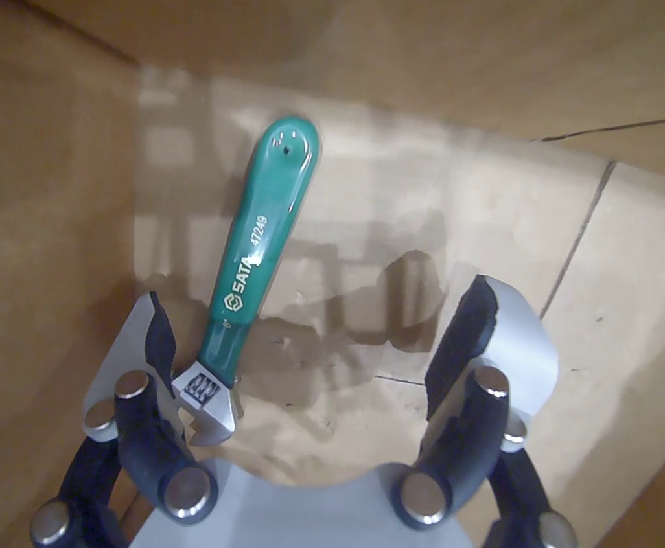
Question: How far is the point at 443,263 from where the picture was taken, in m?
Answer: About 0.13 m.

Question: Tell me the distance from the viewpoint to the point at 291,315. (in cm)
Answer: About 14 cm.

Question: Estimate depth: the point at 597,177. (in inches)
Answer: About 5 in.

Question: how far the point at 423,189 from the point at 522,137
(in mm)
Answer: About 41 mm.

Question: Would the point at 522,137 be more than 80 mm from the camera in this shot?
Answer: Yep.

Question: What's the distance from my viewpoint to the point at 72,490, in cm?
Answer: About 7 cm.

